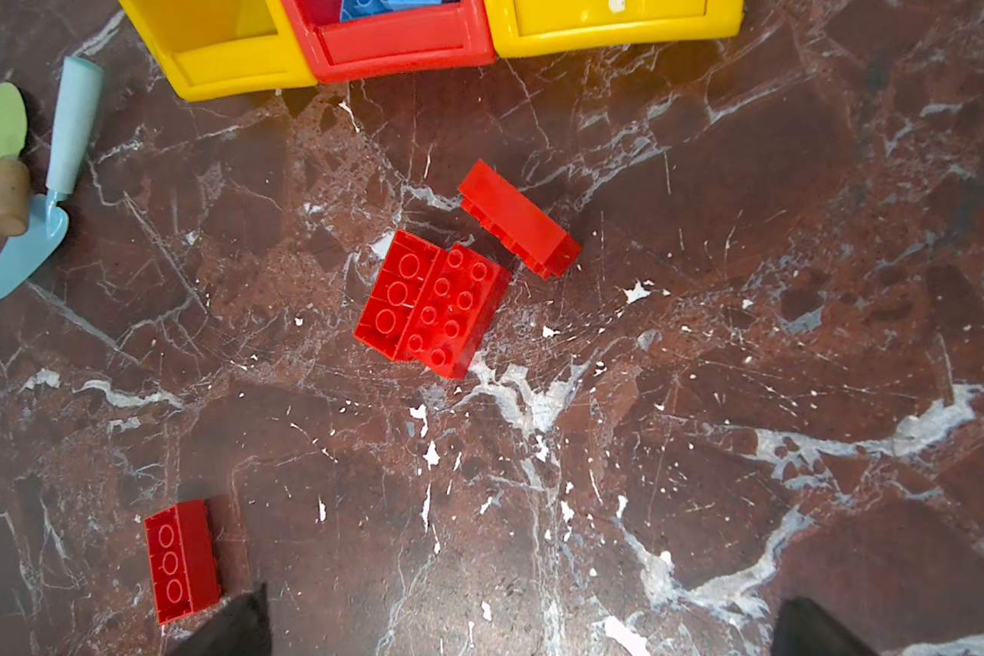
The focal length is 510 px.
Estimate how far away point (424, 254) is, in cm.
29.1
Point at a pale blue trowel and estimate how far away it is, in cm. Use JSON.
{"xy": [27, 251], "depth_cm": 42.7}
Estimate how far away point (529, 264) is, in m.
0.258
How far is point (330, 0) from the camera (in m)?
0.315
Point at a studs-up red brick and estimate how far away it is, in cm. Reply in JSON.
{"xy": [179, 539], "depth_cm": 32.5}
